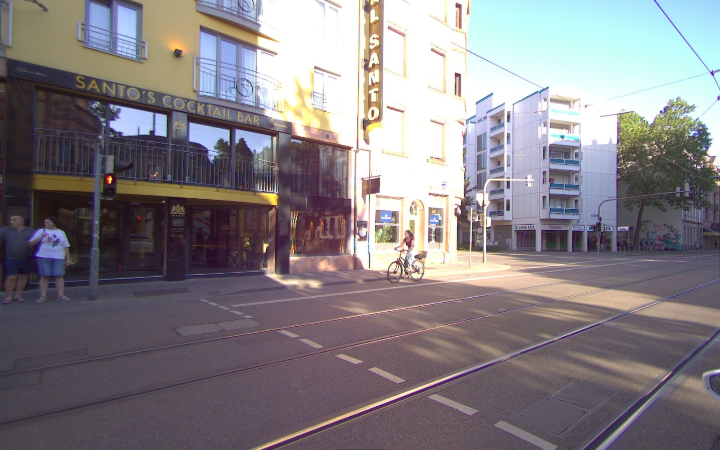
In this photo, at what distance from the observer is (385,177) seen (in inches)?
659

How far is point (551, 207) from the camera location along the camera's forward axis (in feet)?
140

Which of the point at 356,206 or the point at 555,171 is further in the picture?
the point at 555,171

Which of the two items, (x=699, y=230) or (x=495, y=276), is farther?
(x=699, y=230)

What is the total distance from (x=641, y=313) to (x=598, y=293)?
2388 mm

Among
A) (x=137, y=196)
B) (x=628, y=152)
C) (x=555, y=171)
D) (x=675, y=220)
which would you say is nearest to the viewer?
(x=137, y=196)

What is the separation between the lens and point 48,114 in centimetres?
956

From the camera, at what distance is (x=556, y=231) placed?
4959cm

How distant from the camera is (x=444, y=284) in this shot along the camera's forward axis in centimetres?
1090

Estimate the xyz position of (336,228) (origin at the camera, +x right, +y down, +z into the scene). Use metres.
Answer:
(-1.16, 0.02, 16.32)

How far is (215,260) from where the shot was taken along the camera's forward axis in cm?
1512

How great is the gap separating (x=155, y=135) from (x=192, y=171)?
1.58 m

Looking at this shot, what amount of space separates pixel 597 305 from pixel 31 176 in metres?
13.4

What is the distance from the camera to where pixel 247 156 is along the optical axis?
12.9 metres

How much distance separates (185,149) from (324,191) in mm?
5579

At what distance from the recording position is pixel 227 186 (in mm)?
11602

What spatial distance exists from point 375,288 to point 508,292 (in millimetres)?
3469

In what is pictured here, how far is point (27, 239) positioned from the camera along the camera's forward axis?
7807 millimetres

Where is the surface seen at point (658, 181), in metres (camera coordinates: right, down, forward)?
(38.37, -5.76, 47.91)

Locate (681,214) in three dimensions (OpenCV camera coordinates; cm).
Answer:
(4739, -192, 5493)

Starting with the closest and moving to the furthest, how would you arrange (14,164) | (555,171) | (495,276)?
(14,164) < (495,276) < (555,171)

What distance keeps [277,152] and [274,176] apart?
2.74 feet
